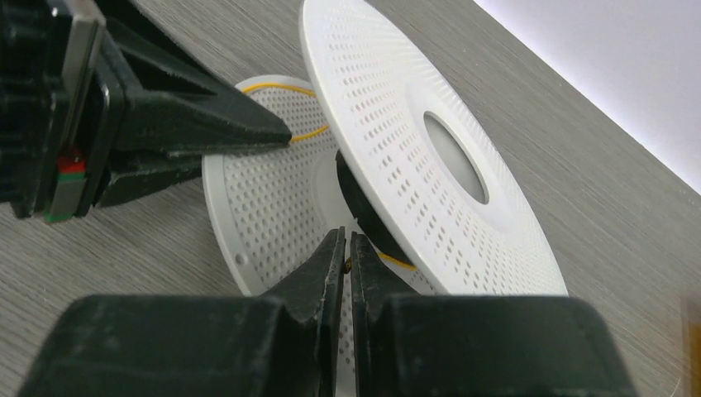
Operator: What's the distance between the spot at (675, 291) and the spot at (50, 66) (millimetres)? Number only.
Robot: 537
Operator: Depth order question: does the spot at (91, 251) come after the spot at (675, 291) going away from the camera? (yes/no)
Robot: No.
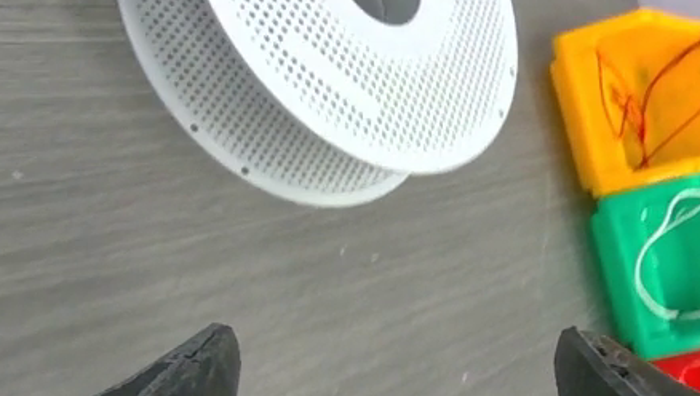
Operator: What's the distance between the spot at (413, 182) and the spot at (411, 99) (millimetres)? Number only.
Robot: 90
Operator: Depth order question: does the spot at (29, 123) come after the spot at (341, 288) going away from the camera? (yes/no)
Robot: No.
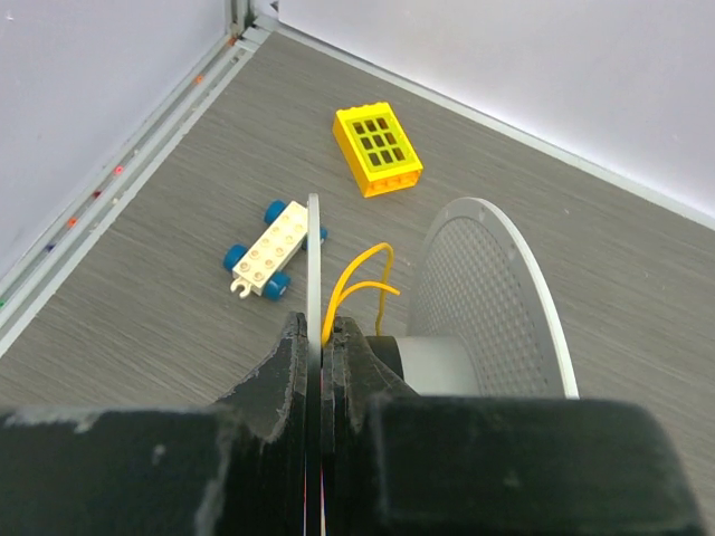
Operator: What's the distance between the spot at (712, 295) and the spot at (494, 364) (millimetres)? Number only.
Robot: 518
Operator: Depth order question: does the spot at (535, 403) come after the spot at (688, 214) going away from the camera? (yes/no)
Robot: No.
